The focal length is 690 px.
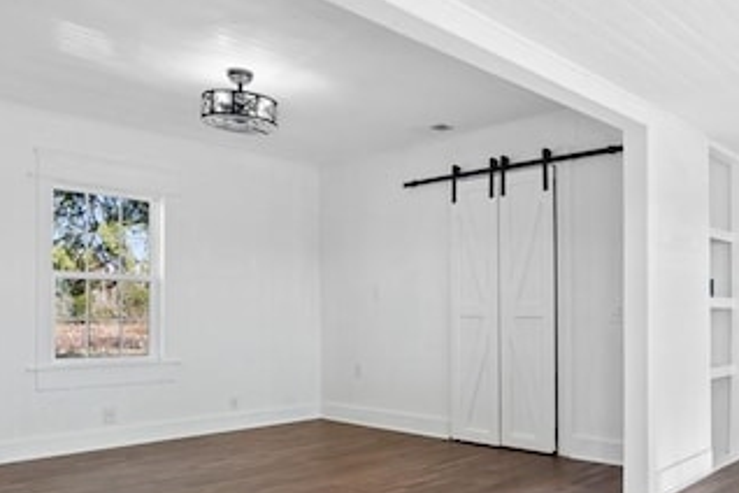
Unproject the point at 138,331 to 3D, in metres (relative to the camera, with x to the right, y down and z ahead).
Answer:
(-2.03, 0.80, 6.87)

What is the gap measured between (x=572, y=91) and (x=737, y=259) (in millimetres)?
2676

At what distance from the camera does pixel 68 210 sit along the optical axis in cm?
660

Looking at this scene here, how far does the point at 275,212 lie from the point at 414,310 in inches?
74.9

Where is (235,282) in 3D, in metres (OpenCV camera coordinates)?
(-1.28, 0.39, 7.42)

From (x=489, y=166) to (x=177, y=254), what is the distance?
3.05 meters

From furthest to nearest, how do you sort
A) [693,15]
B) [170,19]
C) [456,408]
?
[456,408] > [170,19] > [693,15]

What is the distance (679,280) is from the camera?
4.37 metres

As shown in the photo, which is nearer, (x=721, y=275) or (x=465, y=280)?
(x=721, y=275)

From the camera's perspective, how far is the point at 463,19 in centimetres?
302

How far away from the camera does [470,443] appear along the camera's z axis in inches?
240

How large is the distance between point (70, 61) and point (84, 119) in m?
1.62

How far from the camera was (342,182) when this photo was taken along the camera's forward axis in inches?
306

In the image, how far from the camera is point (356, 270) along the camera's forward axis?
24.9 feet

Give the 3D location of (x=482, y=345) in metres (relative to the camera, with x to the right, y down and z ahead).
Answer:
(1.02, 0.89, 6.13)

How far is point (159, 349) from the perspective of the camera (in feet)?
22.7

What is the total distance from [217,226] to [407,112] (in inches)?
101

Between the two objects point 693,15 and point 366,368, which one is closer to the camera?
point 693,15

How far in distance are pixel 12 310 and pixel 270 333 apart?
7.58 ft

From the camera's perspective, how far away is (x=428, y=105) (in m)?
5.45

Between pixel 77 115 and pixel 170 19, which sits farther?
pixel 77 115

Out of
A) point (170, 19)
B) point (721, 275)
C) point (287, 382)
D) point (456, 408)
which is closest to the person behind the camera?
point (170, 19)

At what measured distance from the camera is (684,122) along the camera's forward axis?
4452mm
